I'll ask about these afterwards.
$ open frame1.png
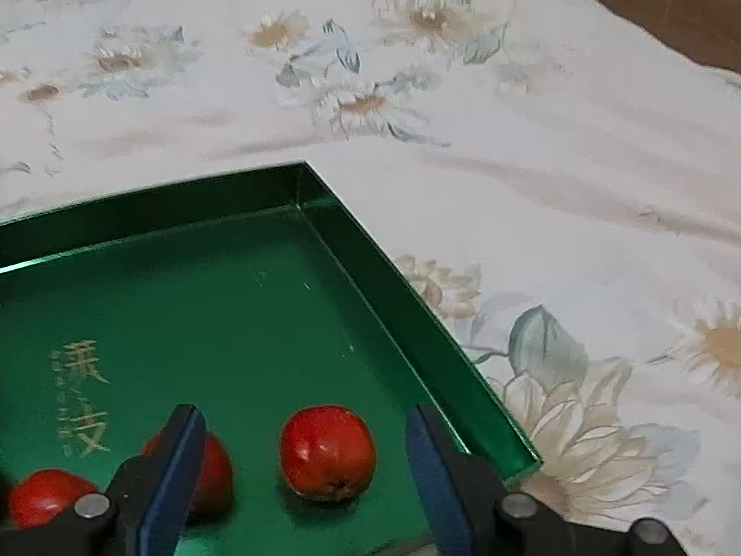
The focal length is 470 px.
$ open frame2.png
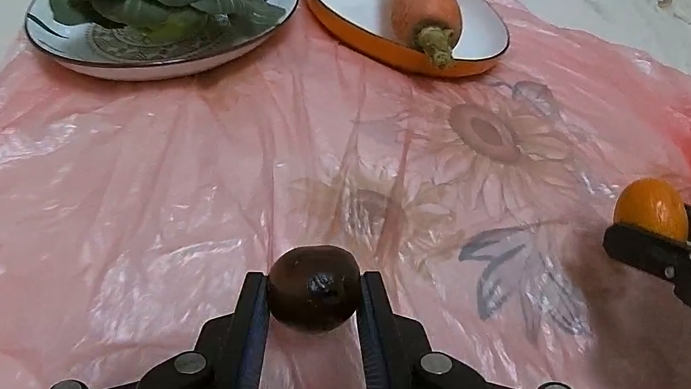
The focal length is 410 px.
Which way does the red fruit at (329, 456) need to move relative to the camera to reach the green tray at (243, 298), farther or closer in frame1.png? farther
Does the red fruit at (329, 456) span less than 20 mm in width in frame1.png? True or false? false
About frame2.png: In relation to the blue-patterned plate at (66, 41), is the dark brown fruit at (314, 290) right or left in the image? right
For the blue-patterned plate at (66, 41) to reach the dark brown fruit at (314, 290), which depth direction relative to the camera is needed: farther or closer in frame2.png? closer
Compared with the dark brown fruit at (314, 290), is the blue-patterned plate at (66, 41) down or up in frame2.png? up
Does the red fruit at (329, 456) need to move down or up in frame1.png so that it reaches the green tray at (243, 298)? up
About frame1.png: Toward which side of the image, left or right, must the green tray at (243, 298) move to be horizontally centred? right
